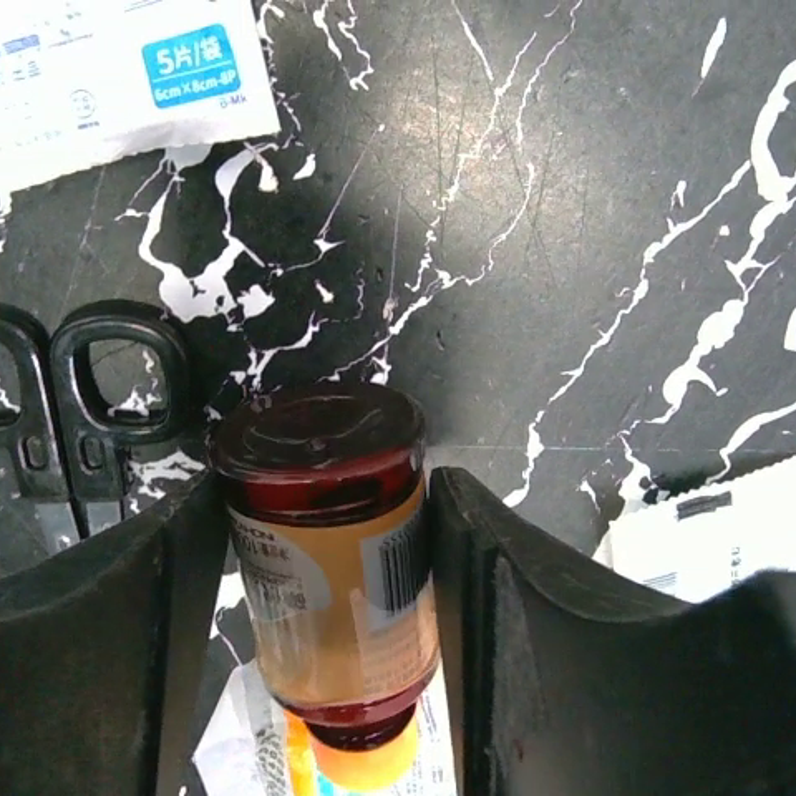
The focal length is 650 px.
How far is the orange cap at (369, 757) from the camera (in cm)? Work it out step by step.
True size ≈ 2.4 cm
Edge pixels: (319, 768), (416, 748)
Apparent size = √((416 − 319)² + (768 − 748)²) = 99 px
Depth = focal length × true size / apparent size = 650 × 2.4 / 99 = 15.8 cm
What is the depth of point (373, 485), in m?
0.12
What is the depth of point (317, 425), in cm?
13.2
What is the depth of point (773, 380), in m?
0.16
